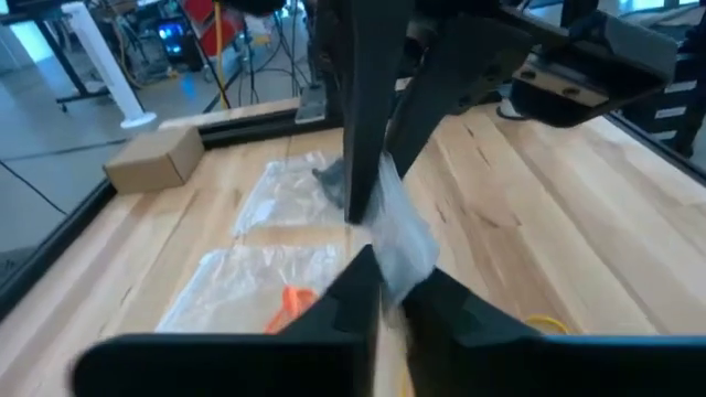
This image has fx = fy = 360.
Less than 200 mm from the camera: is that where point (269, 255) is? no
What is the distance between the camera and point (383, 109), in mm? 118 mm
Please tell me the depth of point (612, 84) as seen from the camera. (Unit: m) 0.14 m
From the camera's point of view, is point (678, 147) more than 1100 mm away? no
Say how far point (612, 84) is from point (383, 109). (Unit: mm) 99 mm
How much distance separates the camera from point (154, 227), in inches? 18 in
